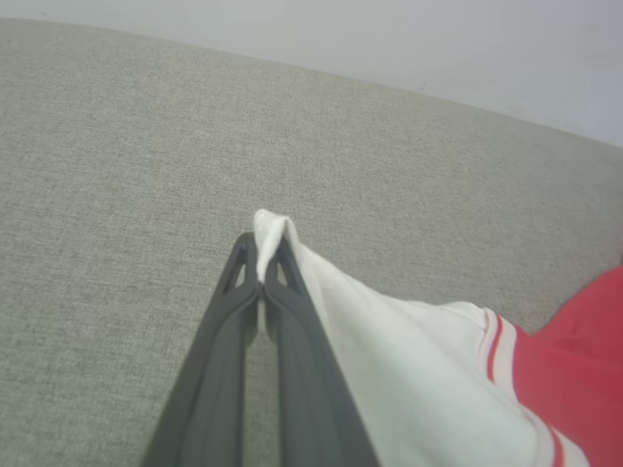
Prompt: Quick one: the surface at [622, 83] or the surface at [261, 272], which is farther out from the camera?
Response: The surface at [622, 83]

Prompt: Quick one: the surface at [8, 441] or the surface at [530, 31], which is farther out from the camera?
Response: The surface at [530, 31]

Prompt: Quick one: the surface at [471, 18] or the surface at [80, 304], which is farther out from the camera?
Response: The surface at [471, 18]

